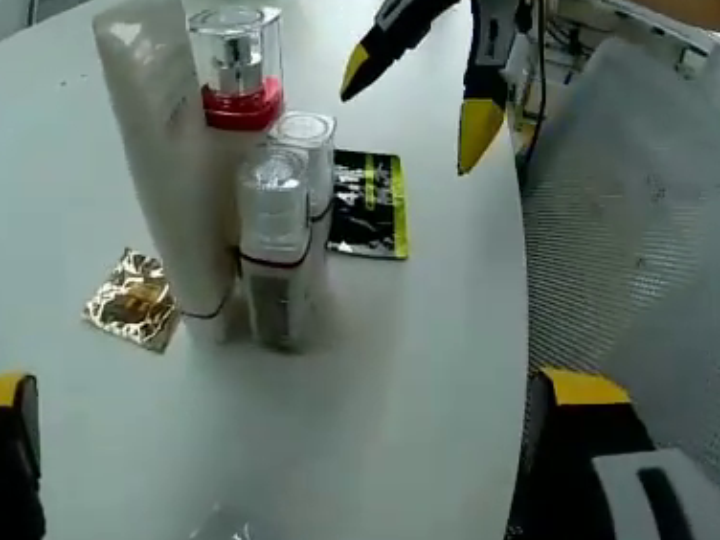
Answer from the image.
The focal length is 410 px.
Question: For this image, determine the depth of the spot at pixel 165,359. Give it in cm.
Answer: 21.0

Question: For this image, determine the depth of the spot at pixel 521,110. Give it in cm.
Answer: 200.3

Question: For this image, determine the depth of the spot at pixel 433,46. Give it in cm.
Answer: 60.9

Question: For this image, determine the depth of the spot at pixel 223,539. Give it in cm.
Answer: 15.4

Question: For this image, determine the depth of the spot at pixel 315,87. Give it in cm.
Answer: 45.3

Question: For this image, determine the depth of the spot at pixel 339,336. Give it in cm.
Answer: 23.9

